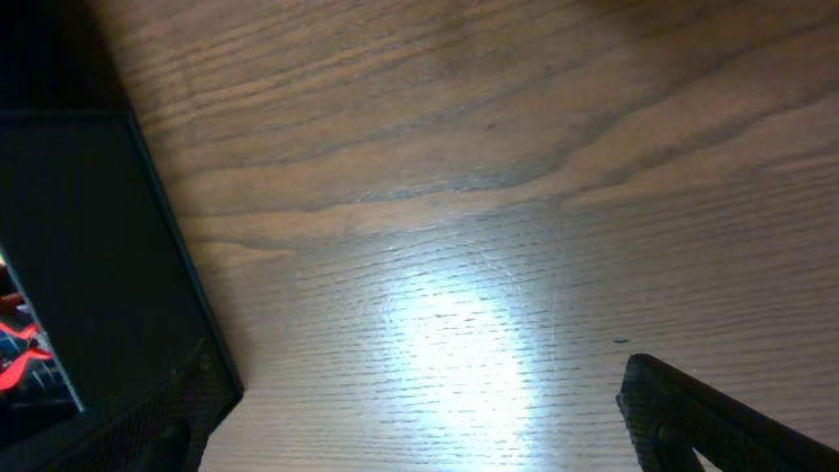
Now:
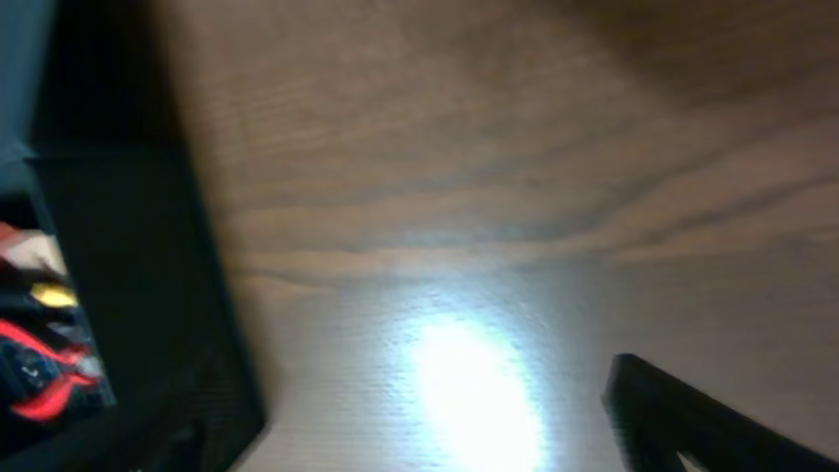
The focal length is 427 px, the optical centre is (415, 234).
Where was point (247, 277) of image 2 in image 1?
[205, 244]
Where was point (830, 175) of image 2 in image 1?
[788, 102]
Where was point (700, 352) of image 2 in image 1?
[663, 292]
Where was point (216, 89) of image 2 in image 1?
[154, 43]
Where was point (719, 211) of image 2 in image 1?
[679, 147]
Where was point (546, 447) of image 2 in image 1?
[515, 397]
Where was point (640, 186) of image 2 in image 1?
[599, 124]
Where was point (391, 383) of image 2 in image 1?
[358, 342]
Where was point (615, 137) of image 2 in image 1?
[572, 72]
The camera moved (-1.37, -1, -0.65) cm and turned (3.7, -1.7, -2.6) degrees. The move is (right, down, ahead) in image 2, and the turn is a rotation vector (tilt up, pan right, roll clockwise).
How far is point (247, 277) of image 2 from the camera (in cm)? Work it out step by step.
Same point in image 1: (205, 244)
Lens distortion: small
Corrected for the turn = (205, 244) rotated by (-3.7, 1.7, 2.6) degrees = (219, 262)
Disparity in x = 219 - 247 = -28 px
Pixels from centre = 219 - 415 = -196 px
Depth = (focal length * move right - pixels from centre * move ahead) / disparity = (427 * (-1.37) - (-196) * (-0.65)) / (-28) = (-584.99 - 127.4) / (-28) = -712.39 / (-28) = 25.4 cm
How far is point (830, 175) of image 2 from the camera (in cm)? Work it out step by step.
Same point in image 1: (788, 102)
Lens distortion: small
Corrected for the turn = (788, 102) rotated by (-3.7, 1.7, 2.6) degrees = (810, 146)
Disparity in y = 146 - 175 = -29 px
Pixels from centre = 146 - 234 = -88 px
Depth = (focal length * move down - pixels from centre * move ahead) / disparity = (427 * (-1) - (-88) * (-0.65)) / (-29) = (-427 - 57.2) / (-29) = -484.2 / (-29) = 16.7 cm
